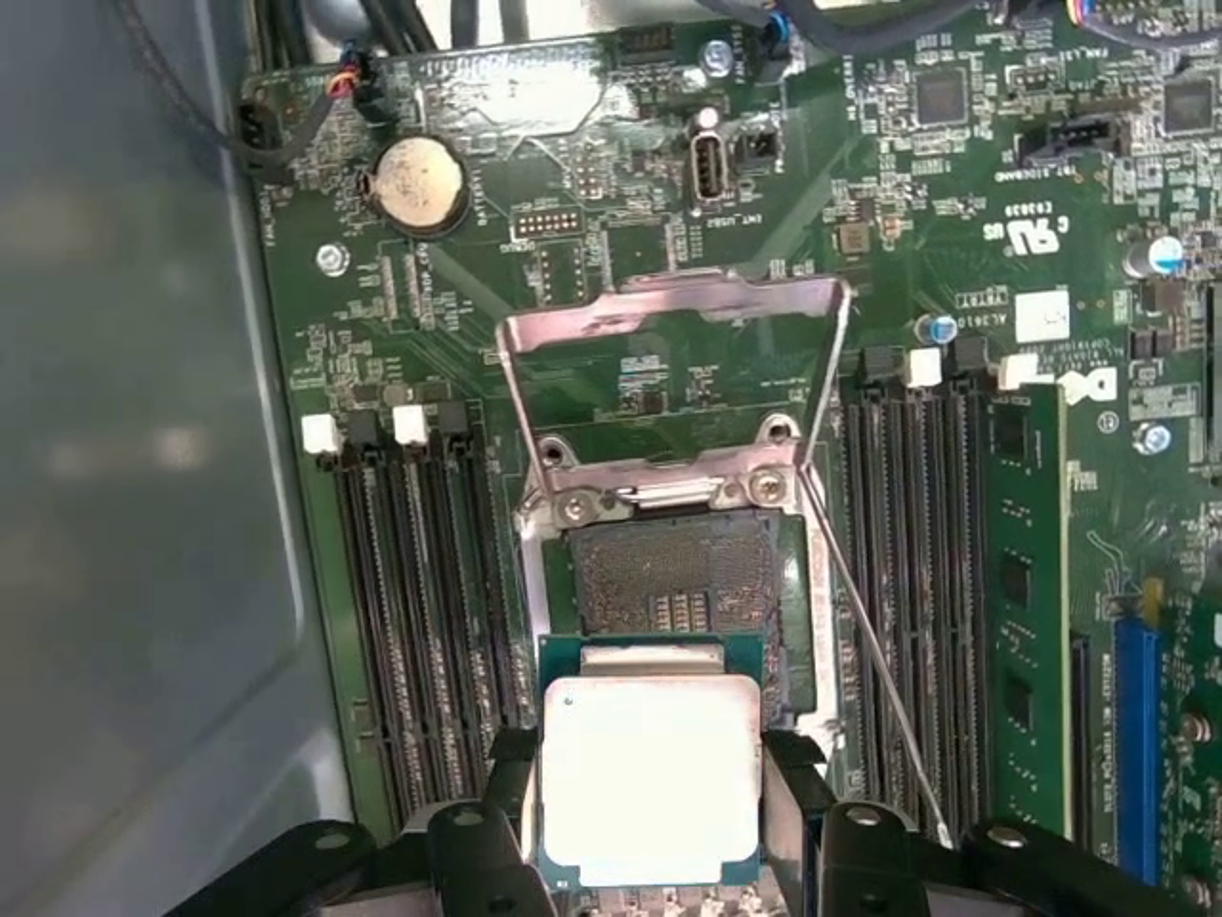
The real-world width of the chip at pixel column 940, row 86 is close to 0.5 inches.
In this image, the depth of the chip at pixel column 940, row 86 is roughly 7.0 inches.
